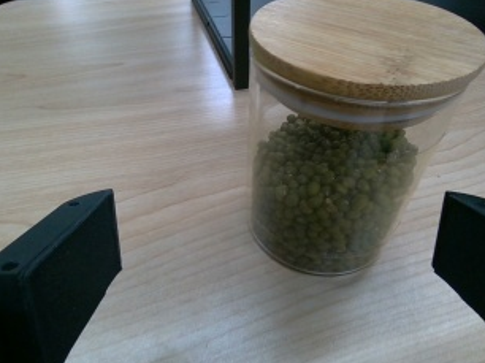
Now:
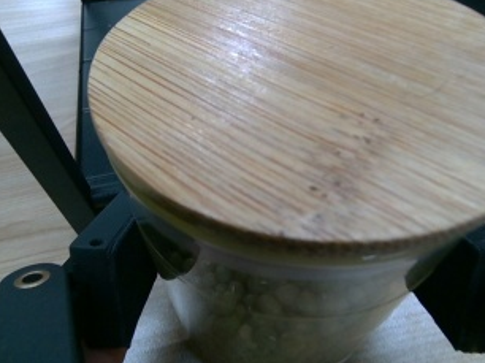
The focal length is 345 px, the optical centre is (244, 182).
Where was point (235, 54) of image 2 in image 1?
out of view
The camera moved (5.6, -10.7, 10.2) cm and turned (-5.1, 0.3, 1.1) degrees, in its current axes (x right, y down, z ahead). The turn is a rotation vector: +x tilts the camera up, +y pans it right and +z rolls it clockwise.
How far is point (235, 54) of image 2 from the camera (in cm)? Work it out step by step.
In image 1: out of view, so can't triangulate
Depth ≈ 4.9 cm
